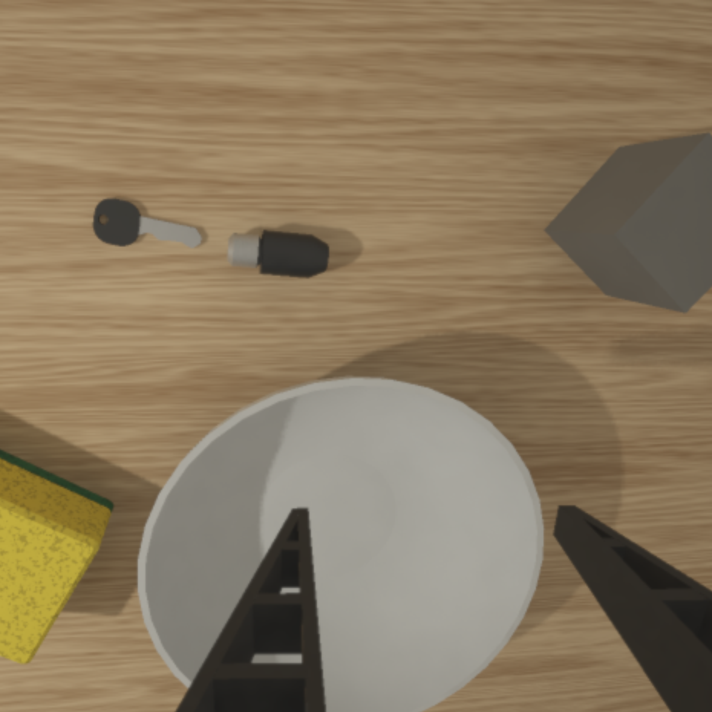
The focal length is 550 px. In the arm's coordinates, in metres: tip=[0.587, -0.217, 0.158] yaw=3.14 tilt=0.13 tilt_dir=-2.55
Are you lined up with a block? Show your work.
Block: pixel (662, 221)
Going straight down, the gripper lands at: (347, 396)
Error right in the picture: about 0.112 m
Error up in the picture: about 0.073 m
Picture right, in the arm's axes = (cos(yaw), sin(yaw)) = (cos(3.14), sin(3.14)) = (-1.000, 0.002)
Picture up, in the arm's axes = (-sin(yaw), cos(yaw)) = (-0.002, -1.000)
Move = error right * picture right + error up * picture up = 0.112 * (-1.000, 0.002) + 0.073 * (-0.002, -1.000) = (-0.112, -0.073) m
Goal = tip + move = (0.587, -0.217) + (-0.112, -0.073) = (0.475, -0.290) m
Length of the move = sqrt((-0.112)^2 + (-0.073)^2) = 0.134 m
Lined up (within 0.02 m)? 0.134 >= 0.02, so no
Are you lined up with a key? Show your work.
Key: pixel (133, 225)
Going straight down, the gripper lands at: (347, 396)
Error right in the picture: about -0.087 m
Error up in the picture: about 0.073 m
Picture right, in the arm's axes = (cos(yaw), sin(yaw)) = (cos(3.14), sin(3.14)) = (-1.000, 0.002)
Picture up, in the arm's axes = (-sin(yaw), cos(yaw)) = (-0.002, -1.000)
Move = error right * picture right + error up * picture up = -0.087 * (-1.000, 0.002) + 0.073 * (-0.002, -1.000) = (0.087, -0.073) m
Goal = tip + move = (0.587, -0.217) + (0.087, -0.073) = (0.674, -0.290) m
Length of the move = sqrt(0.087^2 + (-0.073)^2) = 0.114 m
Lined up (within 0.02 m)? 0.114 >= 0.02, so no
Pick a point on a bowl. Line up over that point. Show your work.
Bowl: pixel (382, 539)
Going straight down, the gripper lands at: (347, 396)
Error right in the picture: about 0.023 m
Error up in the picture: about -0.083 m
Picture right, in the arm's axes = (cos(yaw), sin(yaw)) = (cos(3.14), sin(3.14)) = (-1.000, 0.002)
Picture up, in the arm's axes = (-sin(yaw), cos(yaw)) = (-0.002, -1.000)
Move = error right * picture right + error up * picture up = 0.023 * (-1.000, 0.002) + (-0.083) * (-0.002, -1.000) = (-0.023, 0.083) m
Goal = tip + move = (0.587, -0.217) + (-0.023, 0.083) = (0.564, -0.134) m
Length of the move = sqrt((-0.023)^2 + 0.083^2) = 0.086 m
Lined up before moving (within 0.02 m)? 0.086 >= 0.02, so no
